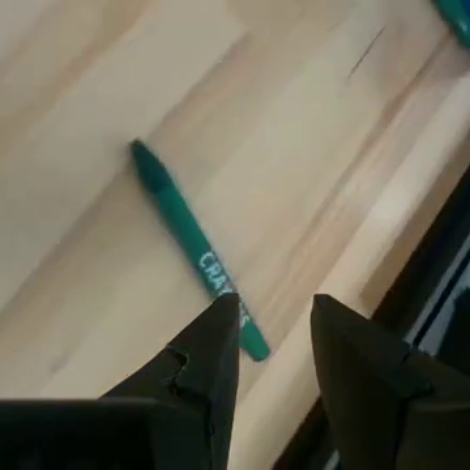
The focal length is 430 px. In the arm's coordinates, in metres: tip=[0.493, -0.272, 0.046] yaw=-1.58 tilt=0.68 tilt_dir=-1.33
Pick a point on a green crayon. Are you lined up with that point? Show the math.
Green crayon: pixel (197, 266)
Spot straight below the gripper: (208, 279)
Error right in the image ≈ -0.003 m
Error up in the image ≈ 0.005 m
Image right, in the arm's axes = (cos(yaw), sin(yaw)) = (cos(-1.58), sin(-1.58)) = (-0.009, -1.000)
Image up, in the arm's axes = (-sin(yaw), cos(yaw)) = (1.000, -0.009)
Move = error right × image right + error up × image up = -0.003 × (-0.009, -1.000) + 0.005 × (1.000, -0.009) = (0.005, 0.003) m
New position = tip + move = (0.493, -0.272) + (0.005, 0.003) = (0.498, -0.269) m
Length of the move = √(0.005² + 0.003²) = 0.006 m
Lined up (within 0.02 m)? 0.006 < 0.02, so yes
